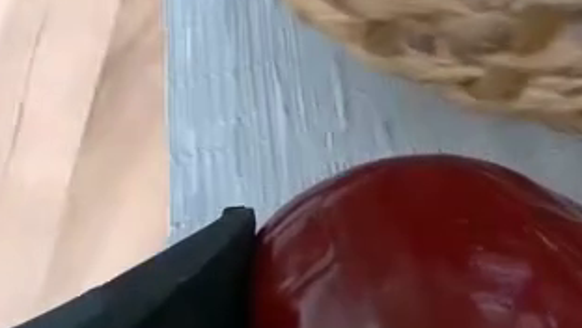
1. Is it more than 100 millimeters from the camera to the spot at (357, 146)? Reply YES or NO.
YES
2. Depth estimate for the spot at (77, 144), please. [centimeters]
Roughly 22.2 centimeters.
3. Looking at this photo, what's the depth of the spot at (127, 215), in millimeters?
About 207 millimeters.
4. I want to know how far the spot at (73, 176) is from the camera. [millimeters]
About 216 millimeters.
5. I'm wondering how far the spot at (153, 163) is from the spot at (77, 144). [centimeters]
approx 3.0 centimeters
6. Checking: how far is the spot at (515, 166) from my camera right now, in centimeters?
18.2 centimeters or so.
